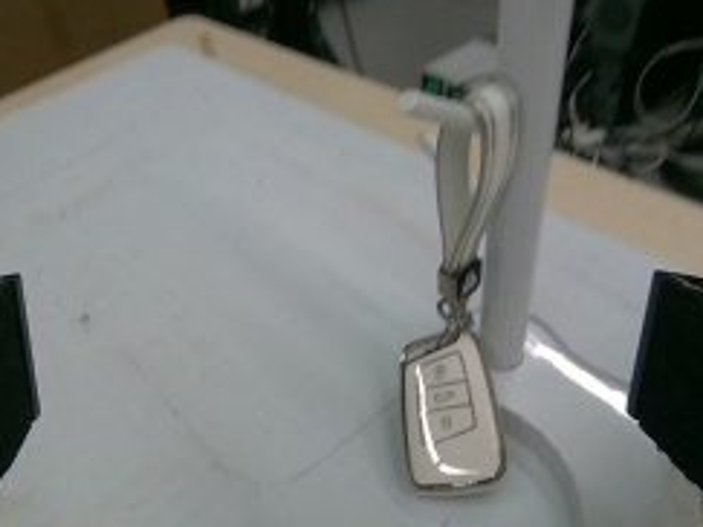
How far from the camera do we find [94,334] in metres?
0.342

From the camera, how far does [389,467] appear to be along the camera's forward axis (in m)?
0.274

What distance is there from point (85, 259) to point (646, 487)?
32.8cm

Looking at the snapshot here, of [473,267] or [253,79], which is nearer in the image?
[473,267]

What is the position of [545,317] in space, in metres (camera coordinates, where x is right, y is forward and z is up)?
(0.096, 0.331, -0.027)

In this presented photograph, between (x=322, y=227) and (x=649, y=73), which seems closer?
(x=322, y=227)

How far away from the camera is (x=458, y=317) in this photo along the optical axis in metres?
0.274

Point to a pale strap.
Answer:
(461,186)

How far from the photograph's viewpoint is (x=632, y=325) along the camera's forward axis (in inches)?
12.75

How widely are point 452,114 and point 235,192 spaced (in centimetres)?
26.6

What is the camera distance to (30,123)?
53.8cm

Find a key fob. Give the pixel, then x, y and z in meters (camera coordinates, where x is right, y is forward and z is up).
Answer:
(452, 412), at (0.041, 0.267, -0.062)

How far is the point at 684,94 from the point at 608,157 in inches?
10.66

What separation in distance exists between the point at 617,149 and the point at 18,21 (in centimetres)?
164.2

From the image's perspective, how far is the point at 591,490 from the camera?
0.818 feet

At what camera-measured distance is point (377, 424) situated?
0.290 metres

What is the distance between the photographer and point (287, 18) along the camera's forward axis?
4.764 feet

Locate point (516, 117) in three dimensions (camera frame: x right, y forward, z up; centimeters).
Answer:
(5.1, 20.6, 4.6)
